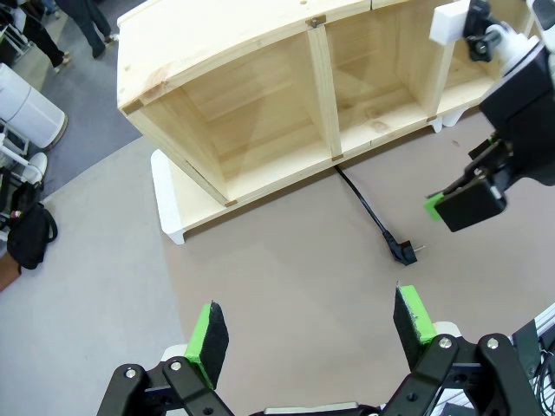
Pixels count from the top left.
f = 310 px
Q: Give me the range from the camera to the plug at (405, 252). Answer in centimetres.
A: 46.1cm.
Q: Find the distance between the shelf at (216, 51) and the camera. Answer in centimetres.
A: 25.8cm.
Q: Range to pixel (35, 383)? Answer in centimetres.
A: 147.3cm.
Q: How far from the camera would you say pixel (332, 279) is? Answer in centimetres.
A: 50.2cm.
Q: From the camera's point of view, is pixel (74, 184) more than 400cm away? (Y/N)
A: N.
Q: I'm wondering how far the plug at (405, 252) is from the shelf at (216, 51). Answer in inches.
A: 15.3in.
